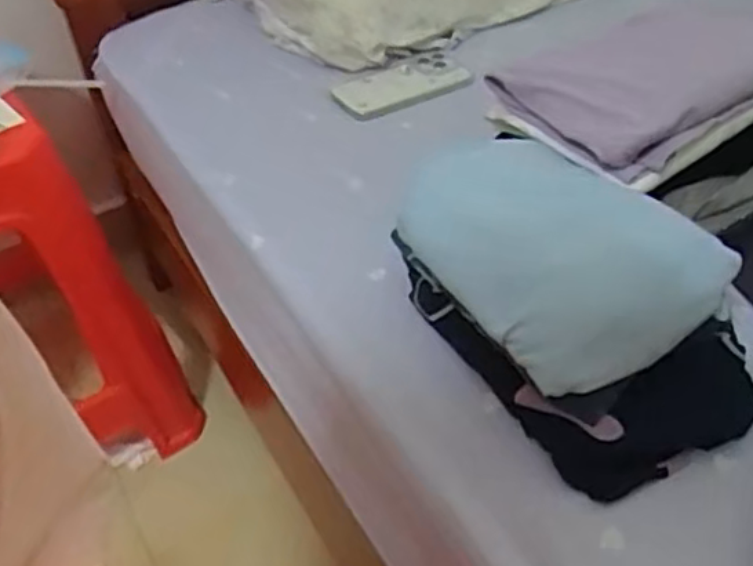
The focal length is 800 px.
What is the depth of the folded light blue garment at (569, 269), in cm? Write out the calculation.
Opposite edges: (444, 151), (655, 364)
True size ≈ 19.4 cm
Size in pixels = √((655 − 444)² + (364 − 151)²) = 300 px
Depth = focal length × true size ÷ size in pixels = 800 × 19.4 ÷ 300 = 51.7 cm
